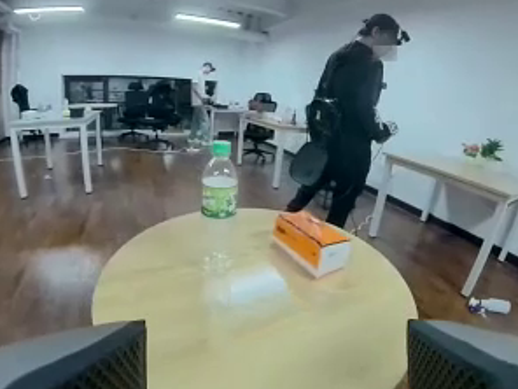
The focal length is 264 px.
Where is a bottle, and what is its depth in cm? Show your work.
Location: (221, 181)
Edge pixels: (219, 140), (219, 218)
Size in pixels = 218 - 140 = 78 px
True size ≈ 12.6 cm
Distance = focal length · true size / size in pixels = 264 · 12.6 / 78 = 42.6 cm
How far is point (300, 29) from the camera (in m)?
4.394
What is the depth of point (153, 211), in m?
2.252
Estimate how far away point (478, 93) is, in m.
2.123
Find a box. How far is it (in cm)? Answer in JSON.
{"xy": [310, 244], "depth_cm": 49.4}
